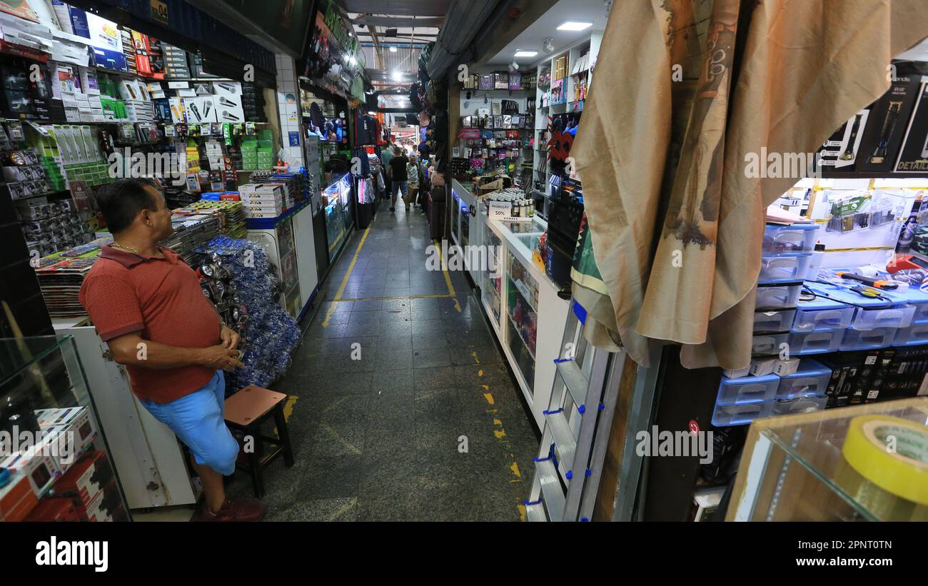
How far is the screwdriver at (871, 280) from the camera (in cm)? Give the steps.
Opposite edges: (837, 274), (898, 287)
True size across the view ≈ 31.4 cm
Size in the image = √((898 - 837)² + (287 - 274)²) = 62 px
Focal length ≈ 430 px
Distance = focal length · true size / size in the image = 430 · 31.4 / 62 = 217.8 cm
